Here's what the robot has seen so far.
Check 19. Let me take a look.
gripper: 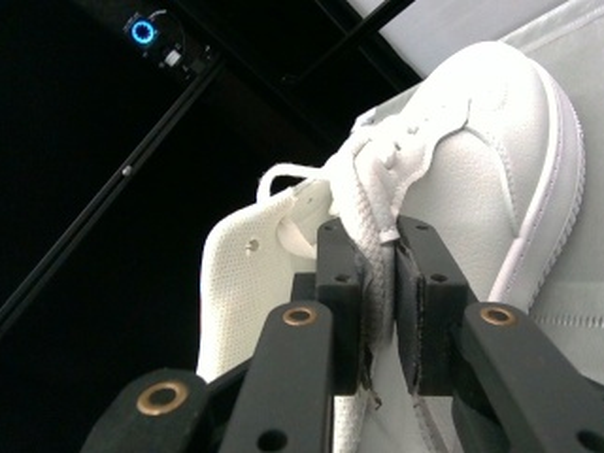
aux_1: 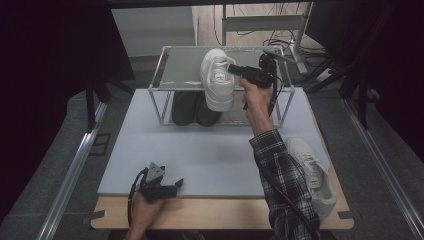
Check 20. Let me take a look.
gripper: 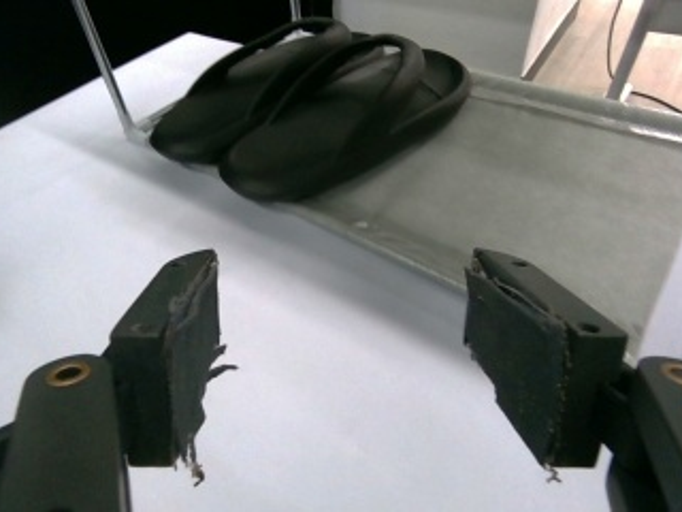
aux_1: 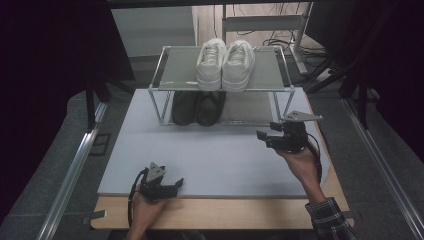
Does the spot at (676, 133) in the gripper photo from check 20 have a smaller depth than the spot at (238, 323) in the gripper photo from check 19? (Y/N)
N
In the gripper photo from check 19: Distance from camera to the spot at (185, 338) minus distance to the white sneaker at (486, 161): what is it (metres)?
around 1.011 metres
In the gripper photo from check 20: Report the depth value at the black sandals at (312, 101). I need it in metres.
around 0.411 metres
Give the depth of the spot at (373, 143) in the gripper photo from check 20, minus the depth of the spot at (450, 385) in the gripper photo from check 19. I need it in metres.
0.292 metres
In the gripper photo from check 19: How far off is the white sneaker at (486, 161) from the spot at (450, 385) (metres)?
around 0.096 metres
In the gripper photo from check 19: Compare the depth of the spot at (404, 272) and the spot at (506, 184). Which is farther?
the spot at (506, 184)
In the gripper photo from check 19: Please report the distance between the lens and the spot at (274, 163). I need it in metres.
around 1.348 metres
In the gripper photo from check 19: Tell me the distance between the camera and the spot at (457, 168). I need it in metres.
around 0.143 metres
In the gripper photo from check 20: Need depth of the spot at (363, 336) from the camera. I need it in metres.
around 0.281 metres
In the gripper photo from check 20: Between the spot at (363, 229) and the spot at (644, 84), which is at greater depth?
the spot at (644, 84)
